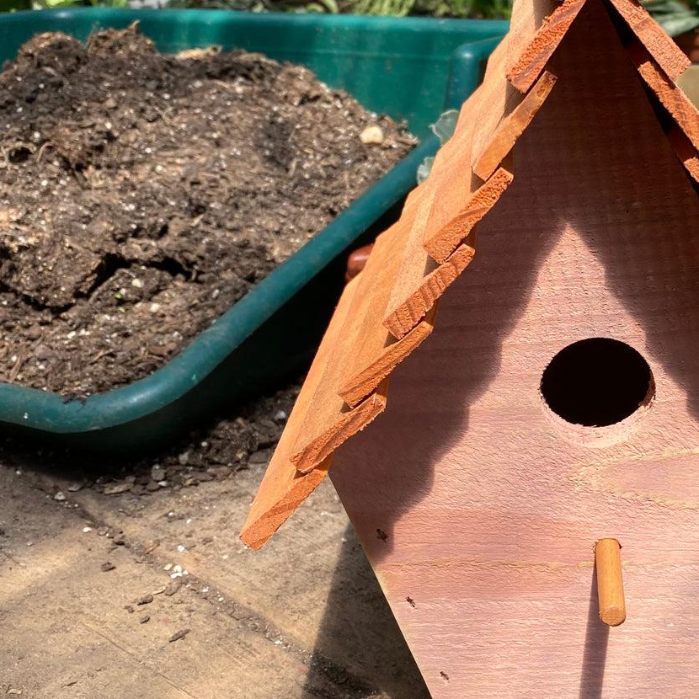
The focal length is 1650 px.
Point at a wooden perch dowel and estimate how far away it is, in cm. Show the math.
Location: (610, 582)
Edges: (606, 538), (613, 626)
Span in pixels = √((613 - 606)² + (626 - 538)²) = 88 px
Physical span ≈ 2.7 cm
Distance from the camera = focal length · physical span / span in pixels = 1650 · 2.7 / 88 = 50.6 cm
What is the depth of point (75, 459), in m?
0.71
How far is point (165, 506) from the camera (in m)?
0.68
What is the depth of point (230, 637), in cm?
58.9
